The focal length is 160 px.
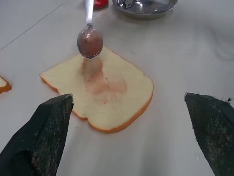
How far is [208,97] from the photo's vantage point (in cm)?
8.4

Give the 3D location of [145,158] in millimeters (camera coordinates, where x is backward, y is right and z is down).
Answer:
(-164, 29, 70)

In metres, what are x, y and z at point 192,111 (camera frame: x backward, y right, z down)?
(-0.093, 0.043, 0.013)

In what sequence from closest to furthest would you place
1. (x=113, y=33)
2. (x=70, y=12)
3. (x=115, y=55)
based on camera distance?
(x=115, y=55) → (x=113, y=33) → (x=70, y=12)

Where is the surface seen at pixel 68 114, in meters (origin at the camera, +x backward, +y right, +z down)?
(-0.091, -0.027, 0.015)

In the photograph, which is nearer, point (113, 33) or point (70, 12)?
point (113, 33)

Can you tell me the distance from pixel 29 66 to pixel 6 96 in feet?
0.197

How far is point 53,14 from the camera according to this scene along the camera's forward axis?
0.372m

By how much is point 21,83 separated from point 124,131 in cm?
16.4

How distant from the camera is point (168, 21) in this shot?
1.102ft

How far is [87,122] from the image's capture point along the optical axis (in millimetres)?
190

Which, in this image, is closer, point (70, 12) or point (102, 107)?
point (102, 107)

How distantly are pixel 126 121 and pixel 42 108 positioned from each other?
11.7 centimetres

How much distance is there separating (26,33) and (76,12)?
0.396ft

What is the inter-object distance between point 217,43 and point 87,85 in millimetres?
234

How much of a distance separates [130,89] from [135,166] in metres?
0.088

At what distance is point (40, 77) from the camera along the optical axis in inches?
9.16

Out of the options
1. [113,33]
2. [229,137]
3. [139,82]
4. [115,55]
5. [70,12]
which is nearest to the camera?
[229,137]

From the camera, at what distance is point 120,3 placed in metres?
0.368

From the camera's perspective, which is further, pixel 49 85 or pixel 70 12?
pixel 70 12

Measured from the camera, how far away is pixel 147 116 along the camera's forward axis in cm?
19.5

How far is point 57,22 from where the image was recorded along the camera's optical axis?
13.62 inches

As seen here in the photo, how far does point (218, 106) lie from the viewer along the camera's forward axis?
0.074m
